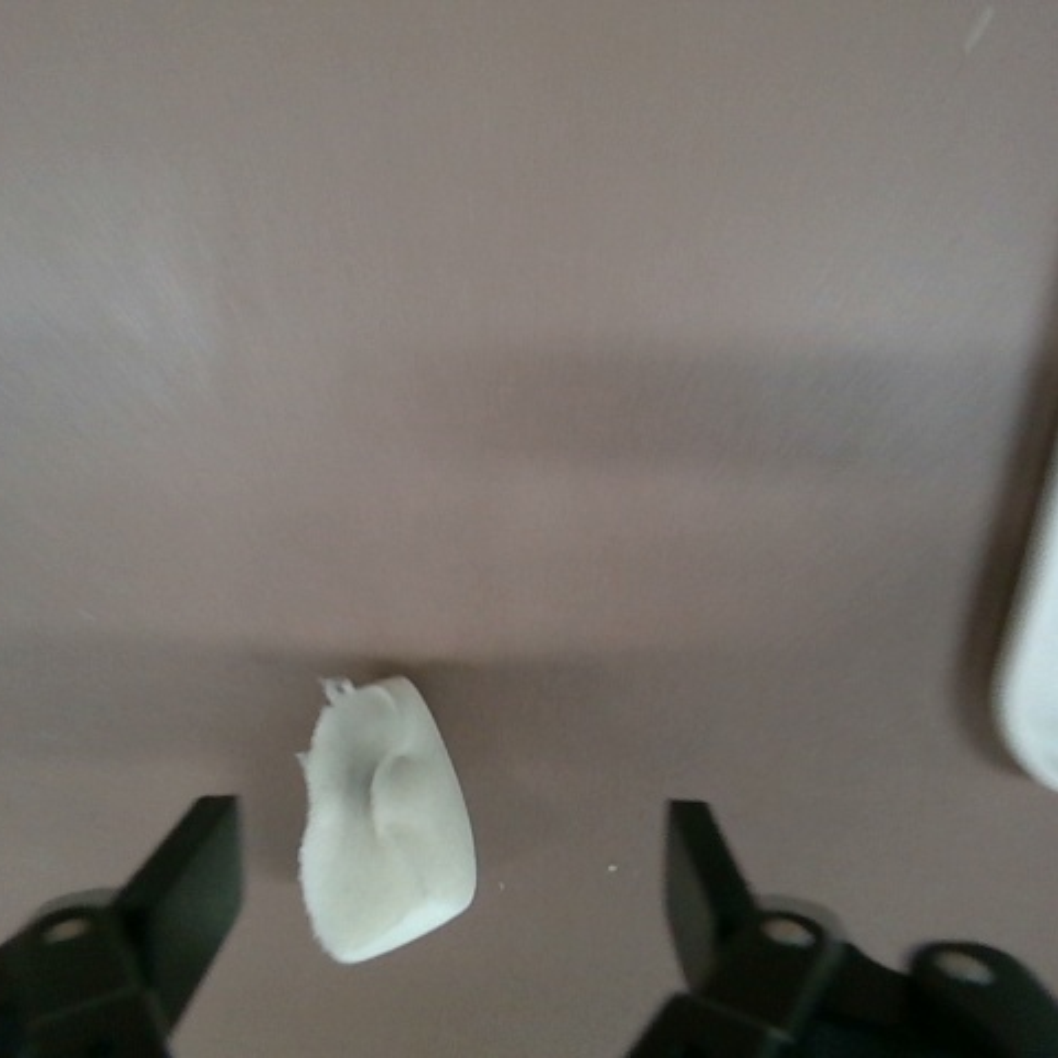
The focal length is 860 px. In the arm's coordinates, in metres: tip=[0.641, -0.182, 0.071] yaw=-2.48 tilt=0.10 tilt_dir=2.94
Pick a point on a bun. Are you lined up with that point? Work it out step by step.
Bun: at (382, 821)
Where the gripper would land: (449, 712)
Gap right in the picture ≈ -0.017 m
Gap up in the picture ≈ -0.016 m
Picture right, in the arm's axes = (cos(yaw), sin(yaw)) = (cos(-2.48), sin(-2.48)) = (-0.789, -0.614)
Picture up, in the arm's axes = (-sin(yaw), cos(yaw)) = (0.614, -0.789)
Move = gap right × picture right + gap up × picture up = -0.017 × (-0.789, -0.614) + (-0.016) × (0.614, -0.789) = (0.004, 0.023) m
Target = tip + move = (0.641, -0.182) + (0.004, 0.023) = (0.645, -0.159) m
Distance to move = √(0.004² + 0.023²) = 0.023 m
Lined up (within 0.02 m)? 0.023 ≥ 0.02, so no
